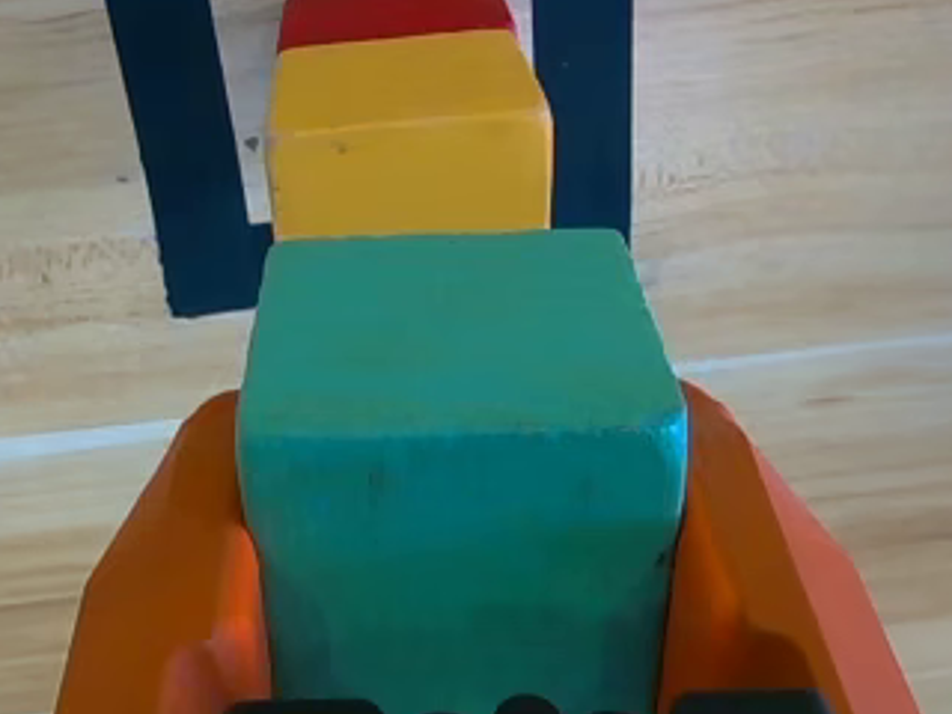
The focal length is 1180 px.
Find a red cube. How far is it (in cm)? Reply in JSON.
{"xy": [397, 7], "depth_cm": 20.7}
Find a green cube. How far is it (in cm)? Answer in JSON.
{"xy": [456, 450], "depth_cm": 10.5}
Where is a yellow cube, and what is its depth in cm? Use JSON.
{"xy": [412, 135], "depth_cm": 15.6}
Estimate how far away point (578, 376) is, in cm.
10.9
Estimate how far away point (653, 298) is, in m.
0.263
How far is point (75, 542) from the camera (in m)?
0.293
